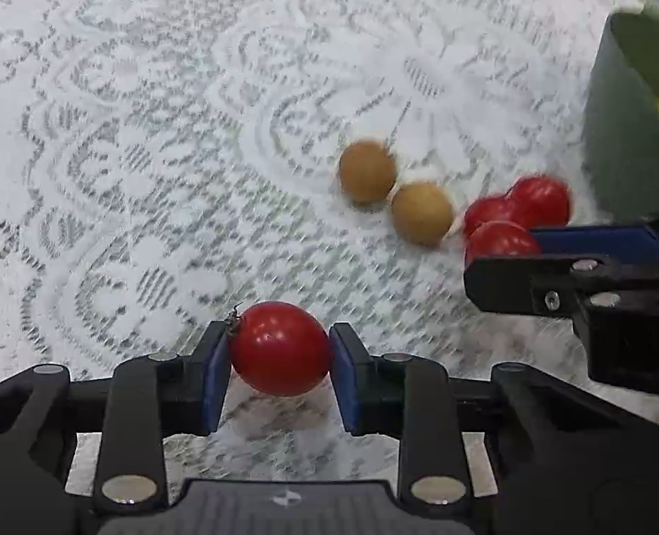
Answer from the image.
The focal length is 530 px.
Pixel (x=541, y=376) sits 0.10 meters from the camera.
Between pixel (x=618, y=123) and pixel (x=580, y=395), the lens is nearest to pixel (x=580, y=395).
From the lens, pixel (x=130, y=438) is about 0.07 meters away.
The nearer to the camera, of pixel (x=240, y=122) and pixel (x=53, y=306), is pixel (x=53, y=306).
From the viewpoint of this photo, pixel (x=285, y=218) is 0.23 meters away.
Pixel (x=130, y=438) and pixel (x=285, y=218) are 0.16 meters apart.
